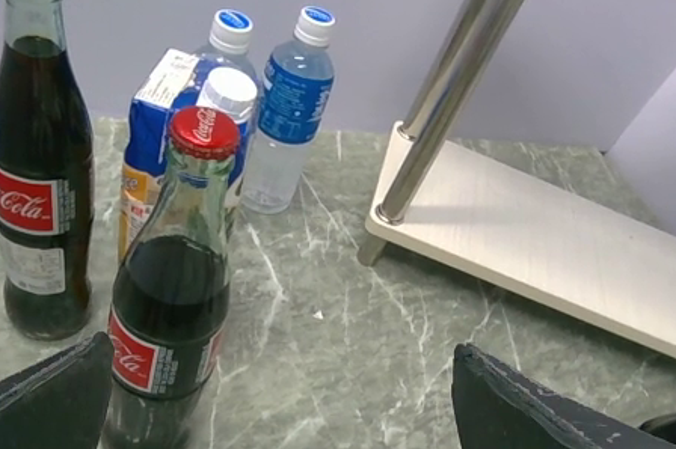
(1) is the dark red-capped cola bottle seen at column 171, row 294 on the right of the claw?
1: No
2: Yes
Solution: 1
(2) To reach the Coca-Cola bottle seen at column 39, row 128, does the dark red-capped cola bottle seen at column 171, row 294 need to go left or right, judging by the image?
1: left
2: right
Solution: 1
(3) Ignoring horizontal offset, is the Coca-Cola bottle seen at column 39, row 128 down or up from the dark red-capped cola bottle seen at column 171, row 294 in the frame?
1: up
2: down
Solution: 1
